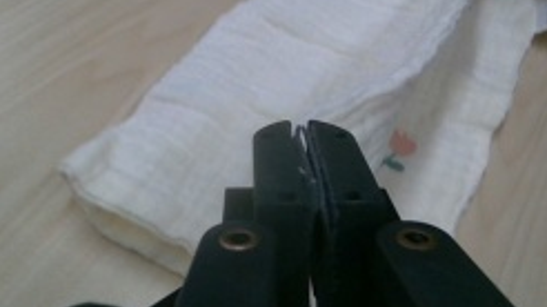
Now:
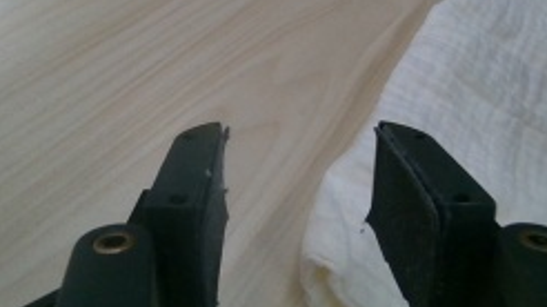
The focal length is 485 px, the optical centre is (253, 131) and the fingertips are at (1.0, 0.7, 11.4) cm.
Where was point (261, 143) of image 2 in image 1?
[125, 85]
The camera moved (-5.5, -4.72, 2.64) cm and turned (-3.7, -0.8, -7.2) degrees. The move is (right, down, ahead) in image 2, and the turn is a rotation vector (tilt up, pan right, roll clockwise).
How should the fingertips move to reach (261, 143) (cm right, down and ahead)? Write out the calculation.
Same point in image 1: (125, 85)
Lens distortion: small
Corrected for the turn = (125, 85) rotated by (3.7, 0.8, 7.2) degrees = (140, 38)
Parallax in x = 140 - 261 = -121 px
Pixels from centre = 140 - 253 = -113 px
Depth = (focal length × move right - pixels from centre × move ahead) / parallax = (485 × (-5.5) - (-113) × 2.64) / (-121) = (-2667.5 - (-298.32)) / (-121) = -2369.18 / (-121) = 19.6 cm
Right of the camera = (x - centre x) × depth / focal length = (261 - 253) × 19.6 / 485 = 0.3 cm
Down from the camera = (y - centre y) × depth / focal length = (143 - 131) × 19.6 / 485 = 0.5 cm
Offset = (right, down, depth) - fingertips = (0.3, 0.5, 19.6) - (1.0, 0.7, 11.4) = (-0.7, -0.2, 8.2) cm
Would the fingertips close on that exact spot? no
